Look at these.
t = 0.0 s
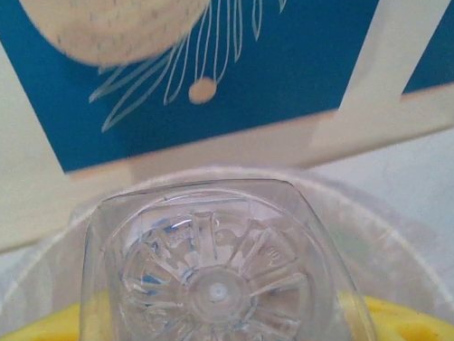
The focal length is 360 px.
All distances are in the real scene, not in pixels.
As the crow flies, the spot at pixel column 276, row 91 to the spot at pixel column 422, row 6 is 22 centimeters.
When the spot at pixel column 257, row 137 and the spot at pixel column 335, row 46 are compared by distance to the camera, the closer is the spot at pixel column 335, row 46.
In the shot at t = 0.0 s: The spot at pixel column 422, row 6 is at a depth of 47 centimeters.
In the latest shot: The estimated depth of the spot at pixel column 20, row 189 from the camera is 45 centimeters.
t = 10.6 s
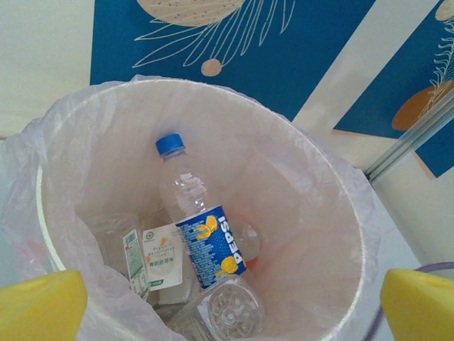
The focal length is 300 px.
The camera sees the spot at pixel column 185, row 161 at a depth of 34 centimeters.
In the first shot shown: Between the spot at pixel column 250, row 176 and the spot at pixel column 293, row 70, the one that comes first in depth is the spot at pixel column 250, row 176.
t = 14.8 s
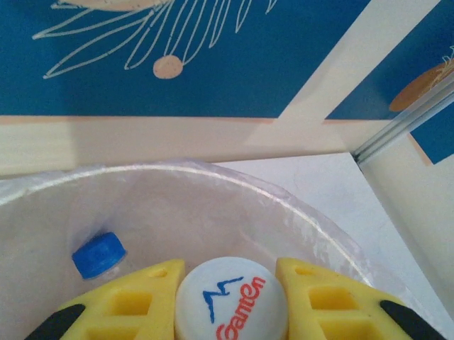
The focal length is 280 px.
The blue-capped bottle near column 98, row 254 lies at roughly 18 centimeters from the camera.
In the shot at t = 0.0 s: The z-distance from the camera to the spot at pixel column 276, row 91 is 49 centimeters.
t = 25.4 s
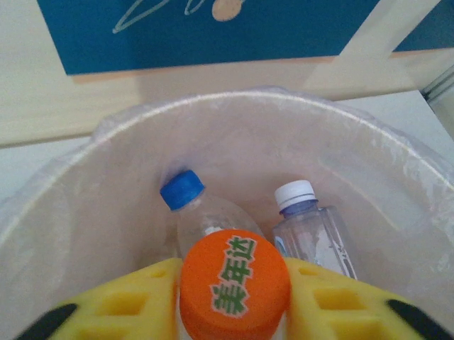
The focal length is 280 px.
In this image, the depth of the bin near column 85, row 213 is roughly 13 centimeters.
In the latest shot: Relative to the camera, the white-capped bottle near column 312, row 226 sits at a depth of 20 centimeters.
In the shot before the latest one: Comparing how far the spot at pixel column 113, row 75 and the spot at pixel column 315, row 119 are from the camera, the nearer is the spot at pixel column 113, row 75.
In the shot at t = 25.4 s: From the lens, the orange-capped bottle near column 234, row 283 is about 8 centimeters away.
